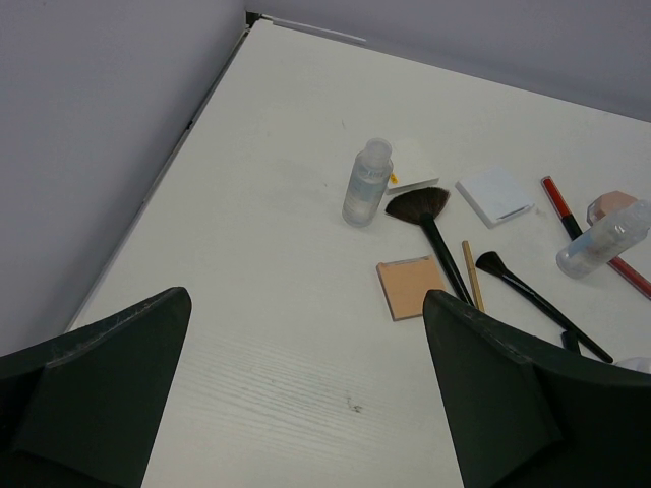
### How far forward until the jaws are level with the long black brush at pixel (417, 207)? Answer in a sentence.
In the gripper's forward direction, the gap from the tips to the long black brush at pixel (417, 207) measures 27.1 centimeters.

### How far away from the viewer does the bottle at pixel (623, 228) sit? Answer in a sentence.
Measured from the camera, the bottle at pixel (623, 228) is 39.7 centimeters away.

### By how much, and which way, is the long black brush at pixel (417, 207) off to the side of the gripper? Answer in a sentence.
The left-right offset of the long black brush at pixel (417, 207) with respect to the end effector is 12.3 centimeters right.

